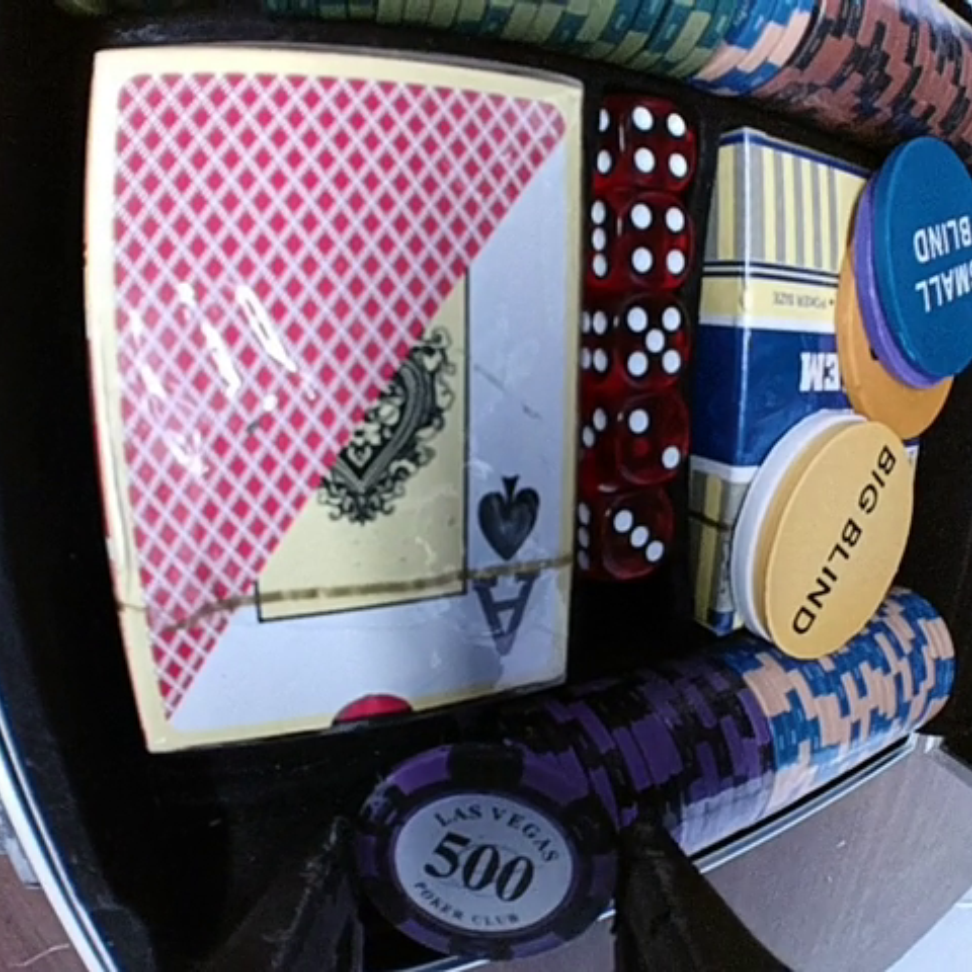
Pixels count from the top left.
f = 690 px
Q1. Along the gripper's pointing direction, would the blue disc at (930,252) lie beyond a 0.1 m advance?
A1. No

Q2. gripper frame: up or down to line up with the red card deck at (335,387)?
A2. Up

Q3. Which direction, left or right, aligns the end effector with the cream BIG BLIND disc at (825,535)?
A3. Right

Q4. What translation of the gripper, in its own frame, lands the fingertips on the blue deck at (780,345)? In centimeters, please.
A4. 5.1 cm right, then 6.5 cm up, then 4.6 cm forward

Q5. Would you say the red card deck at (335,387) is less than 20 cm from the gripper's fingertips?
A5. Yes

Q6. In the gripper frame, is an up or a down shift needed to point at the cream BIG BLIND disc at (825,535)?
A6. Up

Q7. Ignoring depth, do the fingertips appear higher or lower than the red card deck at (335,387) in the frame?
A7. Lower

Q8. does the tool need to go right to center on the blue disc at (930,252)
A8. Yes

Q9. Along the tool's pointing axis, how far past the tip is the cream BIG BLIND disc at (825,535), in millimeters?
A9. 37 mm

